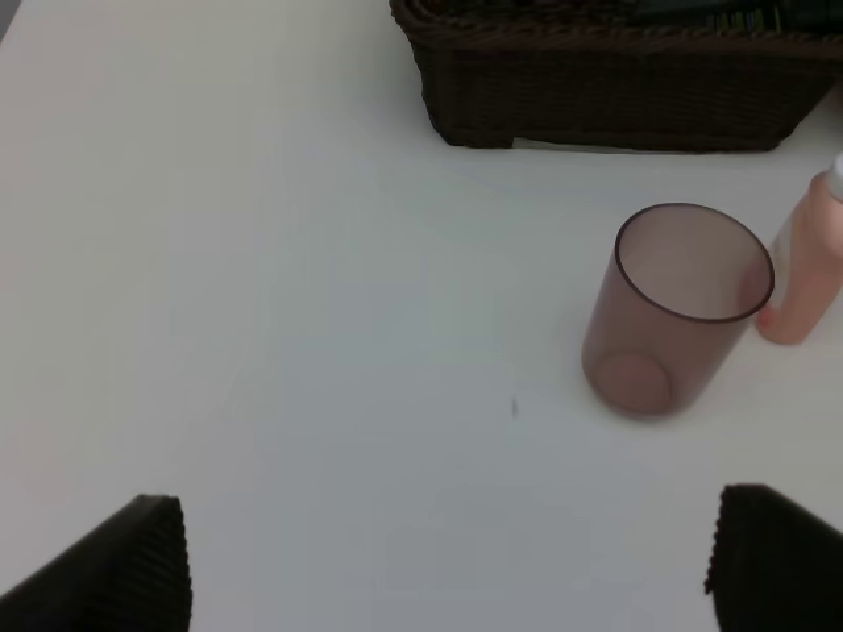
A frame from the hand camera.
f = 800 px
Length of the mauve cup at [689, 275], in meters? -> It's about 0.113 m long.
